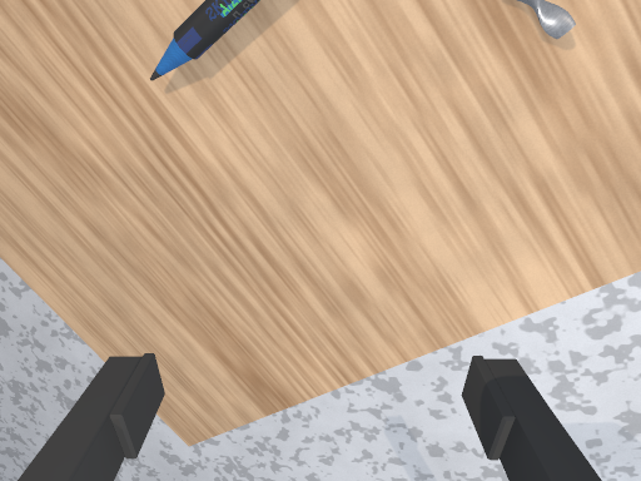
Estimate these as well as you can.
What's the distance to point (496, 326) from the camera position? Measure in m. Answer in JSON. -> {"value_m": 0.197}
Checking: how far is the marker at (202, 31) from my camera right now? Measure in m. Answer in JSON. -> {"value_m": 0.159}
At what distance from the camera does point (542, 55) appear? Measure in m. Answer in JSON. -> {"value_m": 0.145}
